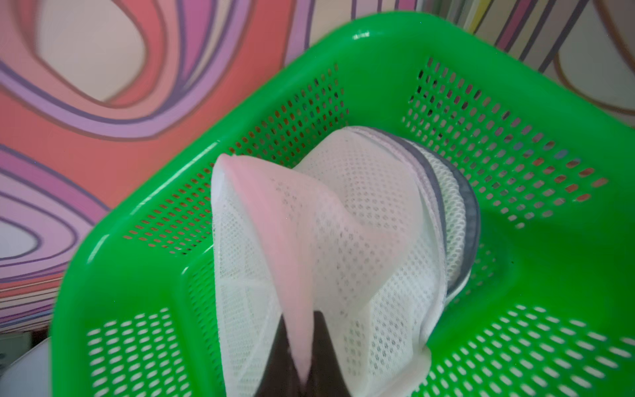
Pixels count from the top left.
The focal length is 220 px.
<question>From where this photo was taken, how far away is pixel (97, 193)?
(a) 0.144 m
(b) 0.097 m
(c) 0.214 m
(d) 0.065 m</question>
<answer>c</answer>
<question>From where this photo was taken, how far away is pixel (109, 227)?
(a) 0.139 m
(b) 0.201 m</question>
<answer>b</answer>
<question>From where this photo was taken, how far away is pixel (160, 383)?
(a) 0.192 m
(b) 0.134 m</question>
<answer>a</answer>
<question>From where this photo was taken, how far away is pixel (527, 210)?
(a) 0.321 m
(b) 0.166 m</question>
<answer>b</answer>
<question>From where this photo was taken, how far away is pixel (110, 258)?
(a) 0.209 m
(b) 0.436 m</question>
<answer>a</answer>
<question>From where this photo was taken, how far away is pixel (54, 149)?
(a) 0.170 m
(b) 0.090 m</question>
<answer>a</answer>
